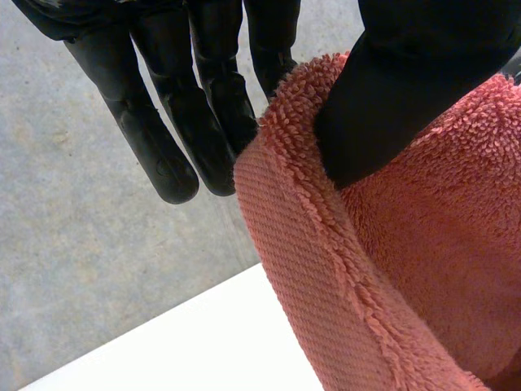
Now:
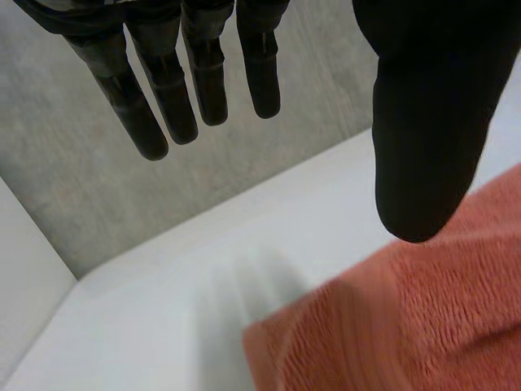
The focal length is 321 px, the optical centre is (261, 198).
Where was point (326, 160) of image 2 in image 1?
[225, 292]
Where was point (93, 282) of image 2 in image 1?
out of view
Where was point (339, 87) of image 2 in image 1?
[239, 230]
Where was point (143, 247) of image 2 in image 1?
[49, 379]
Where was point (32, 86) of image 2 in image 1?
out of view
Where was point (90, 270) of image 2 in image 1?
out of view
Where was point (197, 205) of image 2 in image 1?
[109, 332]
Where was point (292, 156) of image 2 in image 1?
[198, 285]
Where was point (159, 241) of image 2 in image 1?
[66, 372]
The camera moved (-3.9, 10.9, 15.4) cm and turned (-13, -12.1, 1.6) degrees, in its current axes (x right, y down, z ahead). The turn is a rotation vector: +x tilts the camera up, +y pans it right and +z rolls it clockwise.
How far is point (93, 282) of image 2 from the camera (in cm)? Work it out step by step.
Match in image 1: out of view, so can't triangulate
Estimated depth ≈ 51.1 cm
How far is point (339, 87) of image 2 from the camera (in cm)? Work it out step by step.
Match in image 1: (239, 230)
Lens distortion: small
Without the rotation = (239, 230) rotated by (13, 12.1, -1.6) degrees = (307, 156)
Disparity in y = 156 - 87 = 69 px
Pixels from centre = 156 - 198 = -42 px
Depth = (focal length × move down - pixels from centre × move ahead) / disparity = (321 × 10.9 - (-42) × 15.4) / 69 = (3498.9 - (-646.8)) / 69 = 4145.7 / 69 = 60.1 cm
